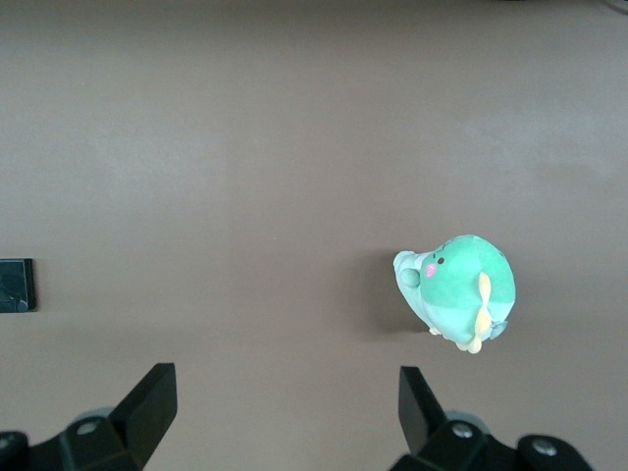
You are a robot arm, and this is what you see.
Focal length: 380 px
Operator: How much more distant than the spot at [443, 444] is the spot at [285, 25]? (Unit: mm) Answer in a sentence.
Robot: The depth gap between the spot at [443, 444] and the farther spot at [285, 25] is 455mm.
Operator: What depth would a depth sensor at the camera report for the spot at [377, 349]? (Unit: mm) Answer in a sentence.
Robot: The camera sees the spot at [377, 349] at a depth of 595mm.
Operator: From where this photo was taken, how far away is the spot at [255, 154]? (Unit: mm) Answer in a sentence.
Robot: Along the camera's viewing axis, the spot at [255, 154] is 572mm out.
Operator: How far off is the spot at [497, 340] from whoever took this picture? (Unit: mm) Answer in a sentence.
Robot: The camera is separated from the spot at [497, 340] by 590mm.
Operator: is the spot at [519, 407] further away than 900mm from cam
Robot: No
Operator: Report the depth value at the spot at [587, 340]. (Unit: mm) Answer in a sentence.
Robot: The spot at [587, 340] lies at roughly 588mm from the camera.
